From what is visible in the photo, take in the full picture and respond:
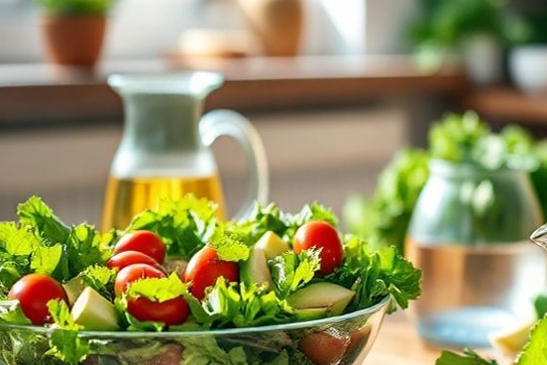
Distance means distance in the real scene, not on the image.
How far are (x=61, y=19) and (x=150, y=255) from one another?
1812 millimetres

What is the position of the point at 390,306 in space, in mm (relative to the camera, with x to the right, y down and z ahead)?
(84, 89, 1074)

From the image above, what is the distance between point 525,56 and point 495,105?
5.2 inches

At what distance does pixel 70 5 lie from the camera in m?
2.82

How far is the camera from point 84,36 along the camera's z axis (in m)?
2.83

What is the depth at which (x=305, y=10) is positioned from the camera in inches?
130

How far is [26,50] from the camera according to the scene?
311cm

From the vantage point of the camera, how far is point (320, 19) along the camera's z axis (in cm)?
354

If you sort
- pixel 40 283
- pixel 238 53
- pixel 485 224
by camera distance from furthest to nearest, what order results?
pixel 238 53 > pixel 485 224 > pixel 40 283

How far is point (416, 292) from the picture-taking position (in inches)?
41.6

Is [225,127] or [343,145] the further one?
[343,145]

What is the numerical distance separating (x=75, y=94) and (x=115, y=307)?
6.00 ft

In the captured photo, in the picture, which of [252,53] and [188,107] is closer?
[188,107]

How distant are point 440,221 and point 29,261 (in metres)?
0.43

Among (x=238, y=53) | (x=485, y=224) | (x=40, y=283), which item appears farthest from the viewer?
(x=238, y=53)

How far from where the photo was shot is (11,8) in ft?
10.3

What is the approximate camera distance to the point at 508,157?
161 centimetres

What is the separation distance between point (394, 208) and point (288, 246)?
1.56ft

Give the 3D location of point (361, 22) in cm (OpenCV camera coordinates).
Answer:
(20, -37, 344)

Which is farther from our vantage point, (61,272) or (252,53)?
(252,53)

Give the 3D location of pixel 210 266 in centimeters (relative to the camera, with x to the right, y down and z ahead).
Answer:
(-4, 6, 100)

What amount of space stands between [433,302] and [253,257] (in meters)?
0.38

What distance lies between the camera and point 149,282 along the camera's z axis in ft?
3.10
